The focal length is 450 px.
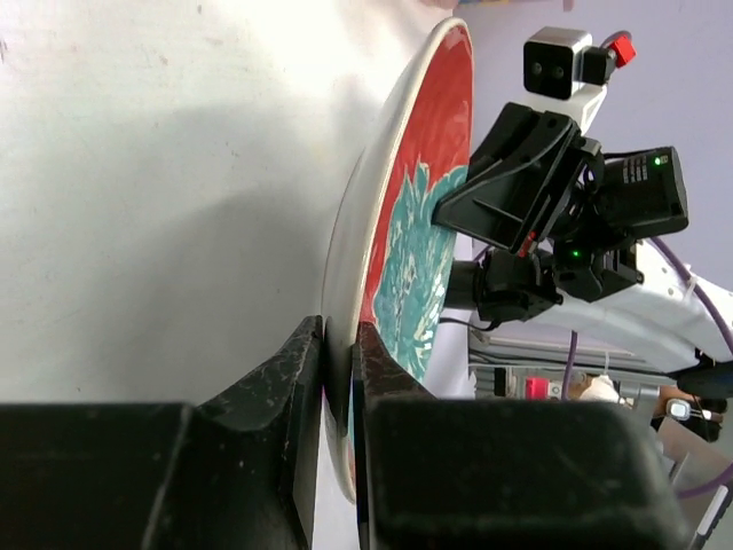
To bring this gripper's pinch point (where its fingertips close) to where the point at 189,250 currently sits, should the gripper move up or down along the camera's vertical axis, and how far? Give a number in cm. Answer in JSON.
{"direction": "up", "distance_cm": 3.0}

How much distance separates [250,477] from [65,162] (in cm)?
14.8

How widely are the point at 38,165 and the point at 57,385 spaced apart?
0.075 m

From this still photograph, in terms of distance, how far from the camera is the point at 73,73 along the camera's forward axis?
0.508 feet

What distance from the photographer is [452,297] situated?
0.541 m

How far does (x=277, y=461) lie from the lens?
0.069 m

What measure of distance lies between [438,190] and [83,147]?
185 millimetres

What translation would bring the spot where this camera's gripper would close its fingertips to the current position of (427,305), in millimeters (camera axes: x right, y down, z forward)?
(50, 0, 140)

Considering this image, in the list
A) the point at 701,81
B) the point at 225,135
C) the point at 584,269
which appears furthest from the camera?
the point at 701,81

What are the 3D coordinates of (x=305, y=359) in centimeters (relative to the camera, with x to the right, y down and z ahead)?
(-1.2, 1.9, 10.5)

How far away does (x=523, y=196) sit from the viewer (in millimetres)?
314

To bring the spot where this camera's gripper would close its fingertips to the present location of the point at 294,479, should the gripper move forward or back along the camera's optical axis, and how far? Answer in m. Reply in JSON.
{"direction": "back", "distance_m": 0.066}

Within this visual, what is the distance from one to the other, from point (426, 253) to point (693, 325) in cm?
36.9

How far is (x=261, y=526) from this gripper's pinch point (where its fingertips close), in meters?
0.085

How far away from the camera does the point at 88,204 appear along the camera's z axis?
163 mm

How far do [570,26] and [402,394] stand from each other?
0.747 metres

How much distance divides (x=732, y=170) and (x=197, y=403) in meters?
0.771

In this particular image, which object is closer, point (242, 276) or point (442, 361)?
point (242, 276)

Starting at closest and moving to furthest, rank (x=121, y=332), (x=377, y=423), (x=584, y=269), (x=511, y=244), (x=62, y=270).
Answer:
(x=377, y=423) < (x=62, y=270) < (x=121, y=332) < (x=511, y=244) < (x=584, y=269)

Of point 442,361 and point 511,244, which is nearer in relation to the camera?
point 511,244

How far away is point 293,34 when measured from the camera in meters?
0.278

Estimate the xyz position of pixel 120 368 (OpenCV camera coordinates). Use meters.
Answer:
(-0.095, 0.036, 0.179)

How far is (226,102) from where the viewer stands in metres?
0.226

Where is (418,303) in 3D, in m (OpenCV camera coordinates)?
(0.037, 0.014, 0.275)

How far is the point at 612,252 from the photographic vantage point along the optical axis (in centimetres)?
40.6

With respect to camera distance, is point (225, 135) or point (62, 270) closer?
point (62, 270)

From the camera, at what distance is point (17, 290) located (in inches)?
5.60
